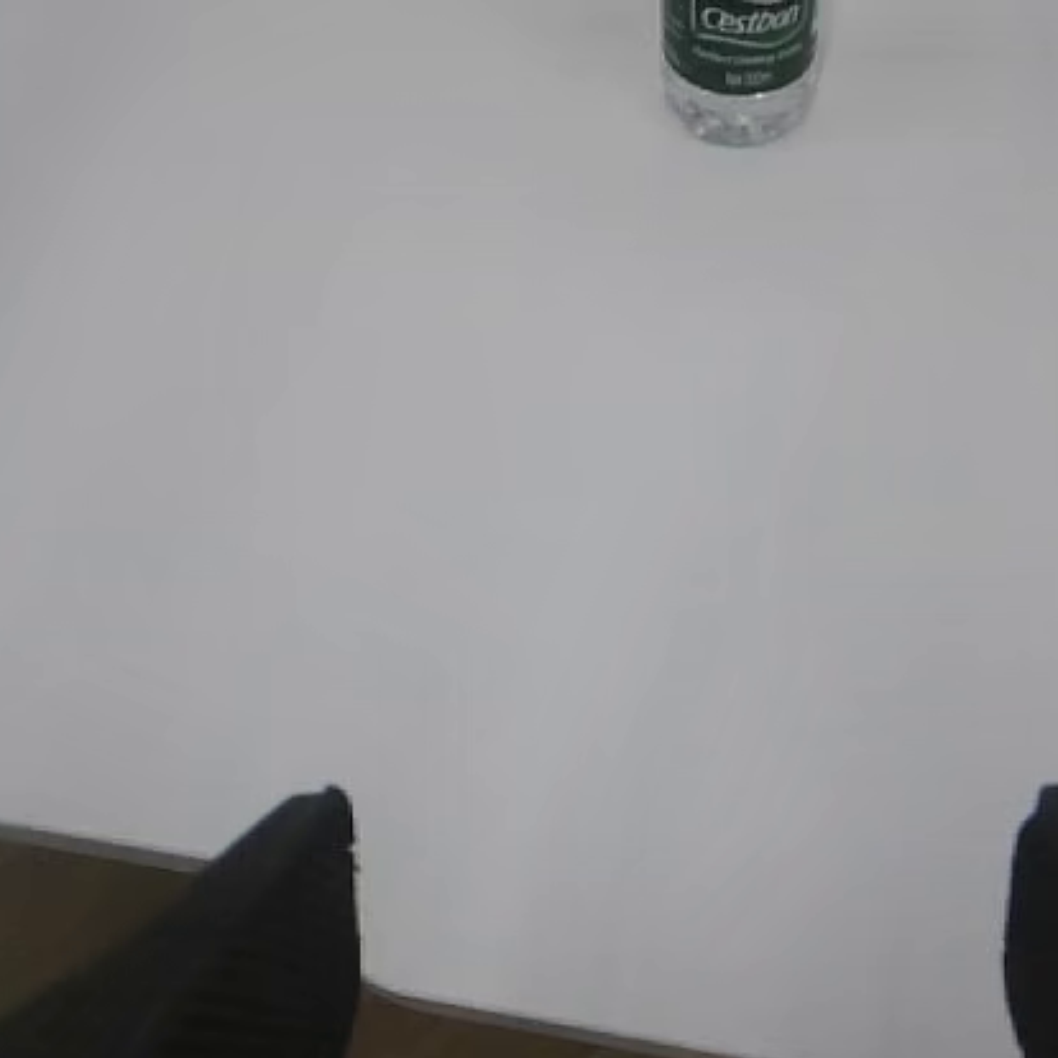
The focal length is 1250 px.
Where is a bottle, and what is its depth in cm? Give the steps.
Position in the image: (739, 57)
Endpoints: (665, 72), (816, 72)
Span in pixels = 816 - 665 = 151 px
Physical span ~ 5.6 cm
Depth = focal length * physical span / span in pixels = 1250 * 5.6 / 151 = 46.4 cm
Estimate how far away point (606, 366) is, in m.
0.428
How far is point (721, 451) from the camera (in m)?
0.410
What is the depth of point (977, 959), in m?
0.323
